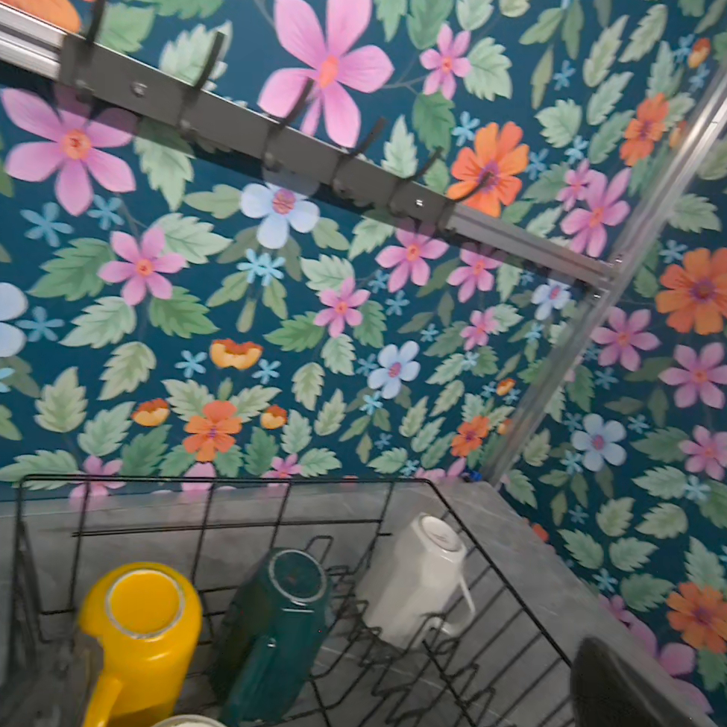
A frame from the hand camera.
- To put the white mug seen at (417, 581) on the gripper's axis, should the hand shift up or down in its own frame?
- Move the gripper down.
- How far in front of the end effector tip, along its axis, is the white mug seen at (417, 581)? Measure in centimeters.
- 28.9 centimeters ahead.
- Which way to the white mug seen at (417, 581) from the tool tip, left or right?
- The answer is right.
